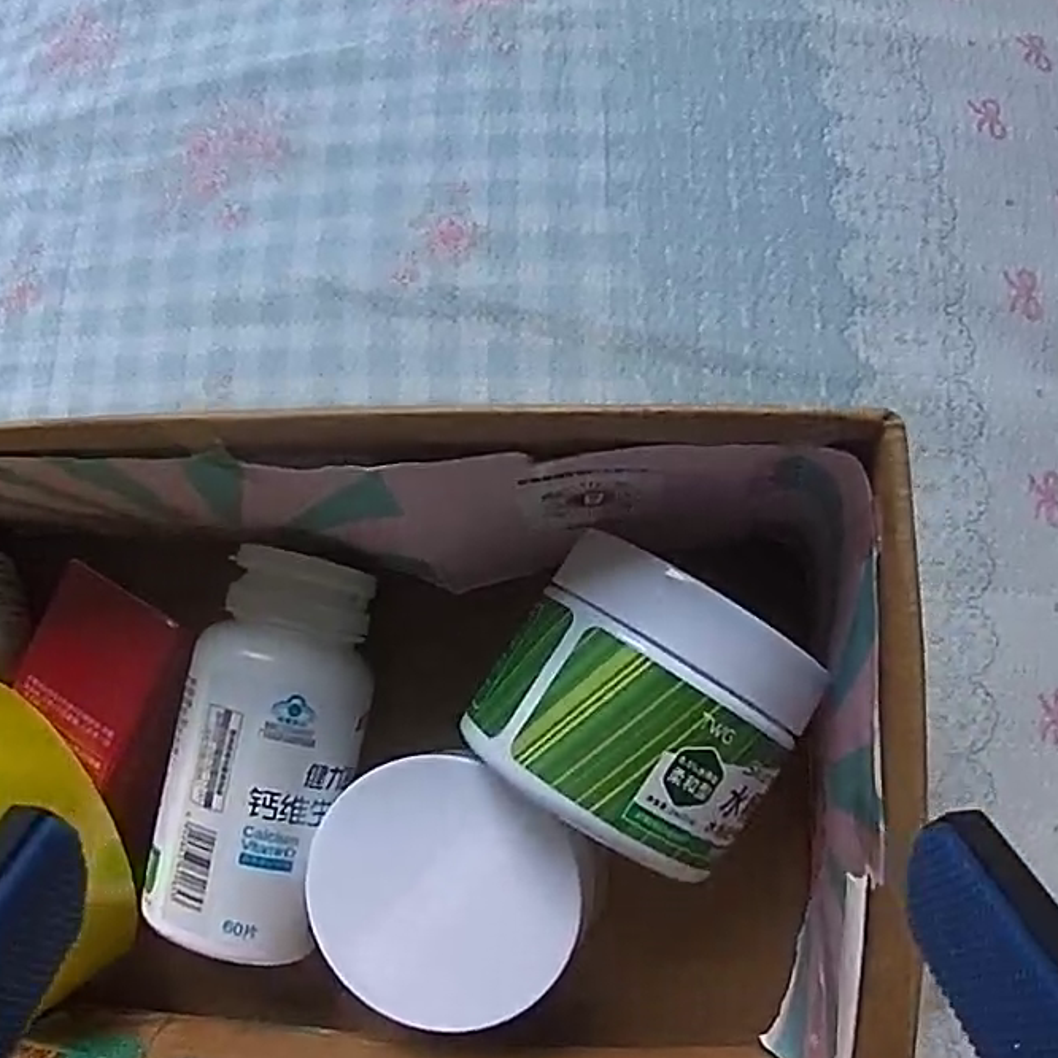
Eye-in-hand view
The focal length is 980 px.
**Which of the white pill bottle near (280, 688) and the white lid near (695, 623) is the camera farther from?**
The white pill bottle.

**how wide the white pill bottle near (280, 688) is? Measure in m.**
0.046 meters.

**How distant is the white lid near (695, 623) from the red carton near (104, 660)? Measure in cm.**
15.6 centimeters.

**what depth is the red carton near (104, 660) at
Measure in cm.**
24.7 centimeters.

